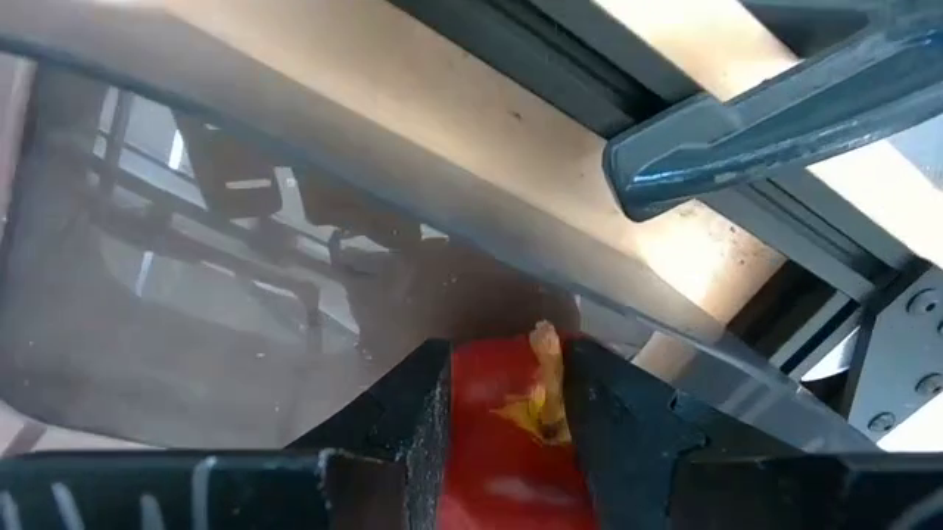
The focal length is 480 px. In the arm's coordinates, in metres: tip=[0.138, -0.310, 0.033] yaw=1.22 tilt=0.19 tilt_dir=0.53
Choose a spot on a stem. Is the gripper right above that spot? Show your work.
Stem: at (548, 361)
Spot straight below the gripper: (514, 348)
Error right in the picture: about 0.006 m
Error up in the picture: about 0.002 m
Picture right, in the arm's axes = (cos(yaw), sin(yaw)) = (cos(1.22), sin(1.22)) = (0.344, 0.939)
Picture up, in the arm's axes = (-sin(yaw), cos(yaw)) = (-0.939, 0.344)
Move = error right * picture right + error up * picture up = 0.006 * (0.344, 0.939) + 0.002 * (-0.939, 0.344) = (0.000, 0.006) m
Goal = tip + move = (0.138, -0.310) + (0.000, 0.006) = (0.138, -0.304) m
Length of the move = sqrt(0.000^2 + 0.006^2) = 0.006 m
Lined up (within 0.02 m)? 0.006 < 0.02, so yes
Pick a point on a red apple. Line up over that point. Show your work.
Red apple: at (494, 440)
Spot straight below the gripper: (514, 348)
Error right in the picture: about -0.007 m
Error up in the picture: about -0.009 m
Picture right, in the arm's axes = (cos(yaw), sin(yaw)) = (cos(1.22), sin(1.22)) = (0.344, 0.939)
Picture up, in the arm's axes = (-sin(yaw), cos(yaw)) = (-0.939, 0.344)
Move = error right * picture right + error up * picture up = -0.007 * (0.344, 0.939) + (-0.009) * (-0.939, 0.344) = (0.006, -0.010) m
Goal = tip + move = (0.138, -0.310) + (0.006, -0.010) = (0.144, -0.320) m
Length of the move = sqrt(0.006^2 + (-0.010)^2) = 0.012 m
Lined up already (within 0.02 m)? 0.012 < 0.02, so yes
